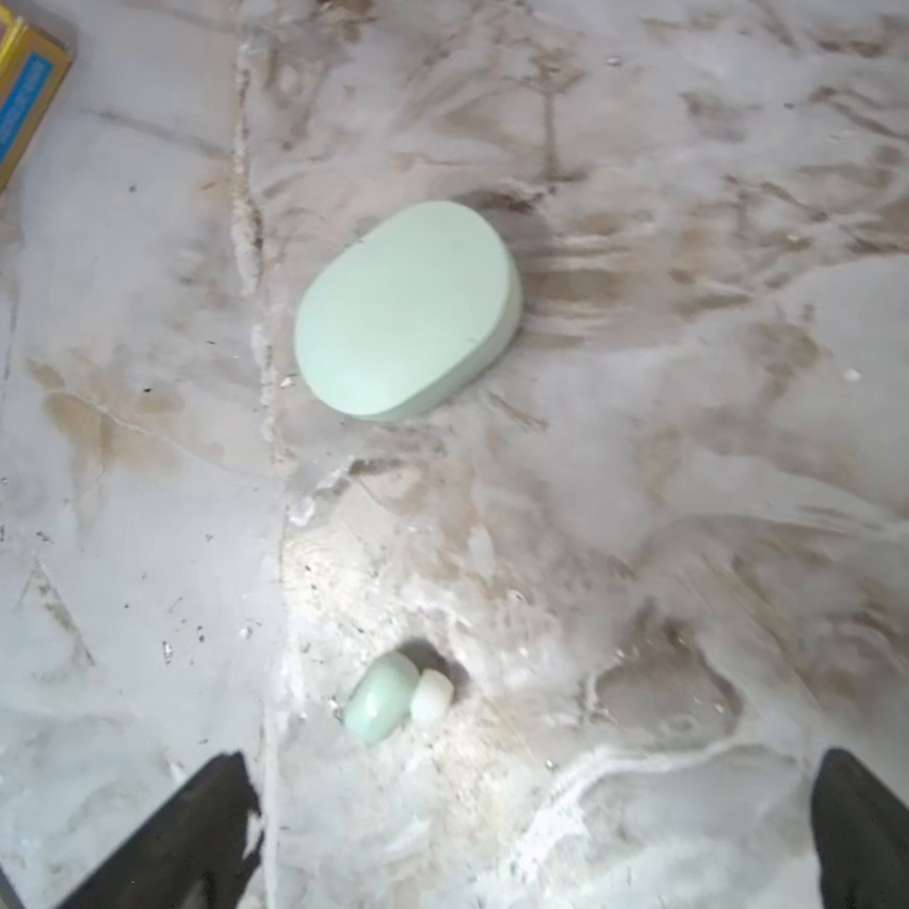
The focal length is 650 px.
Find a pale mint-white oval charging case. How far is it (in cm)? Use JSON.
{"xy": [406, 317], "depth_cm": 16.1}
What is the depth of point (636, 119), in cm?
18.1
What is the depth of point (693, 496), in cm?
16.8
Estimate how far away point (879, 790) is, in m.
0.08
